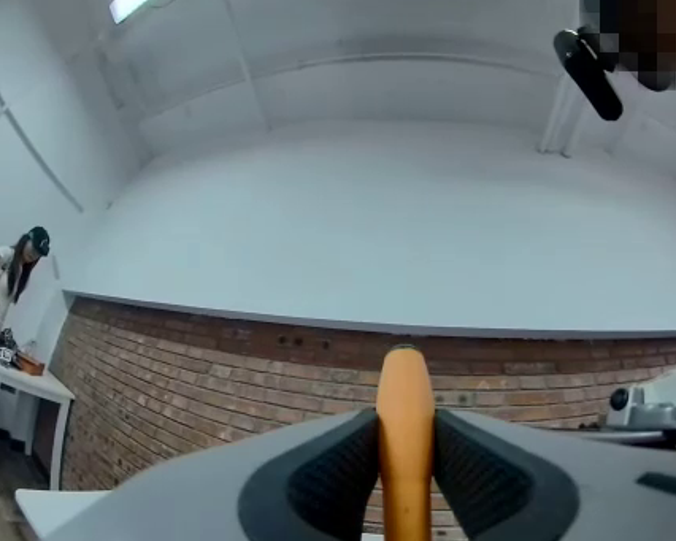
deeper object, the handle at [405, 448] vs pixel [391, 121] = pixel [391, 121]
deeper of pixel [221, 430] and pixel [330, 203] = pixel [330, 203]
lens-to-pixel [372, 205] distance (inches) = 45.6
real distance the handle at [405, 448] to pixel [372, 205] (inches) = 45.4
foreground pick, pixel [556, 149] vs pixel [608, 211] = pixel [608, 211]
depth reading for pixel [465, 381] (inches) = 28.2
